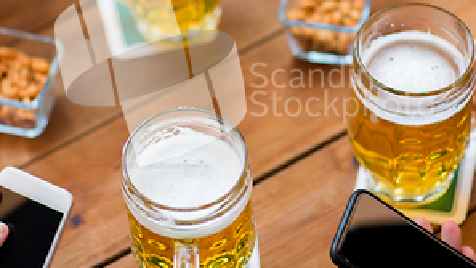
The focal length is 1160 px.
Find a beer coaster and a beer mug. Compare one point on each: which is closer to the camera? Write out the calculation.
Beer coaster: at (452, 193), depth ≈ 89.4 cm
Beer mug: at (189, 209), depth ≈ 74.5 cm
Comparison: 74.5 < 89.4
Answer: beer mug
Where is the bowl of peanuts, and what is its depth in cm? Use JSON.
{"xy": [327, 0], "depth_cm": 96.9}
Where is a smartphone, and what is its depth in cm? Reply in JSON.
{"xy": [412, 263], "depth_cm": 81.2}
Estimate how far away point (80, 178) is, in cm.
92.0
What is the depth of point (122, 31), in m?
1.001
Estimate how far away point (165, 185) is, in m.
0.790
